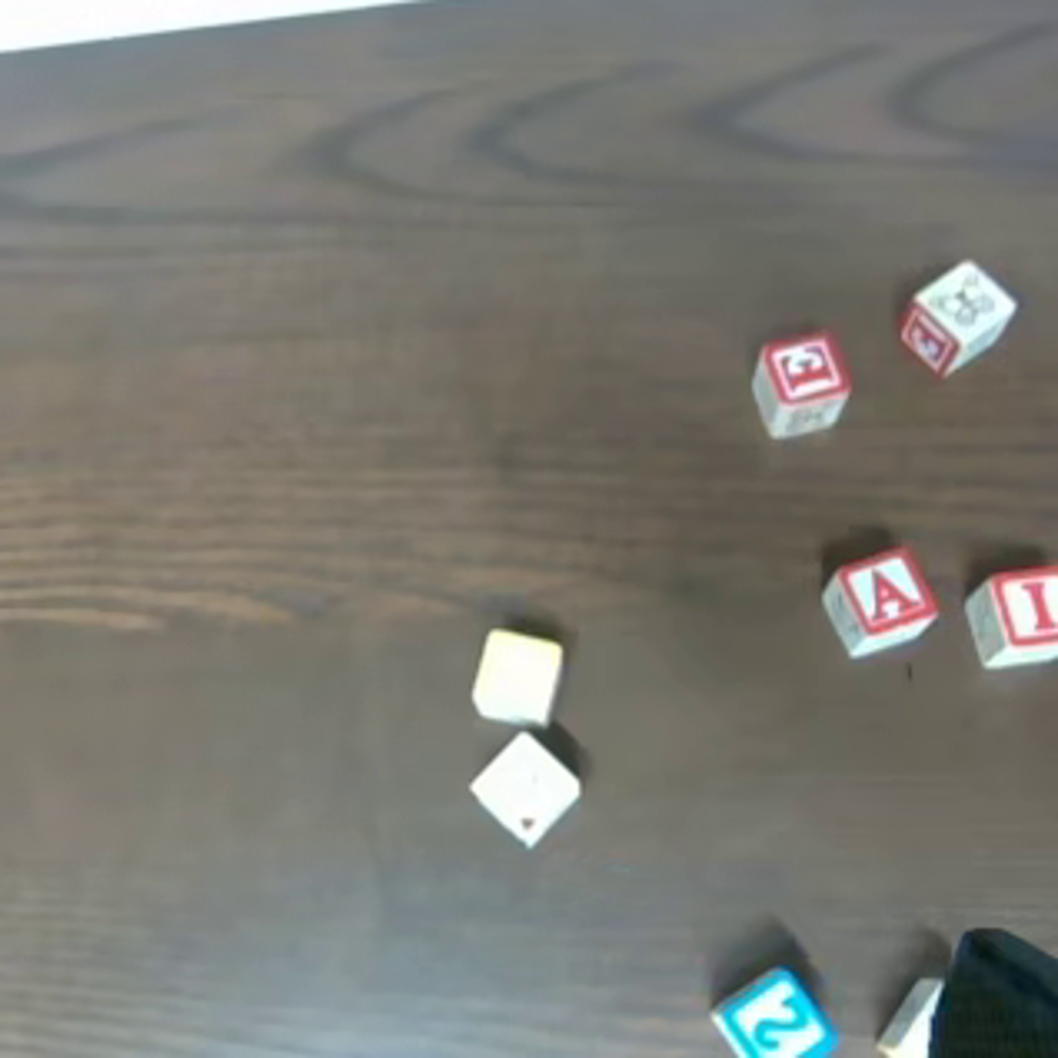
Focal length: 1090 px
[request] In a mirrored, selfie-style preview of this shot, which way from the red-bordered cube at pixel column 800, row 380 is the plain pale block at pixel column 520, row 663: left or right?
[reply] right
[request] If this image were projected onto a thin translucent screen, which side of the plain pale block at pixel column 520, row 663 would the red-bordered cube at pixel column 800, row 380 seem to be on, left or right, to someone standing behind the screen?
[reply] left
